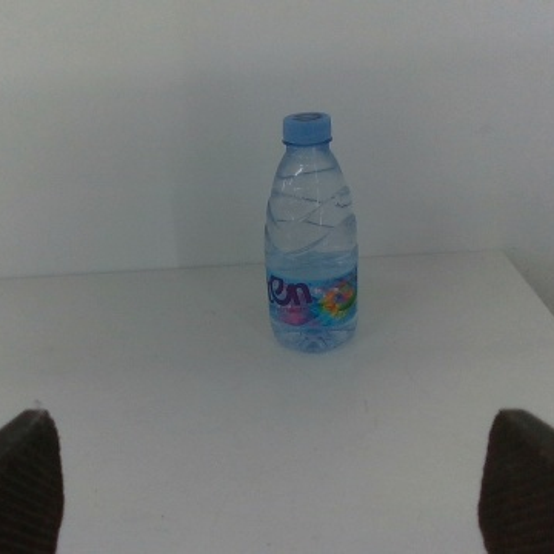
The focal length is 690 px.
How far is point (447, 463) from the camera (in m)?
0.398
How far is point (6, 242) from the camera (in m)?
0.654
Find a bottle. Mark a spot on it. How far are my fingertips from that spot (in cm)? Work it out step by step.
Where the fingertips would meet: pixel (273, 462), depth ~ 11.9 cm
Bottle: pixel (313, 245), depth ~ 46.7 cm
Ahead = object depth - fingertip depth = 46.7 - 11.9 = 34.8 cm
Right of the fingertips ~ 4.6 cm
Down from the fingertips ~ -5.3 cm
Total distance = sqrt(ahead**2 + right**2 + down**2) = sqrt(34.8**2 + 4.6**2 + (-5.3)**2) = 35.5 cm
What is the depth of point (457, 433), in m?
0.422
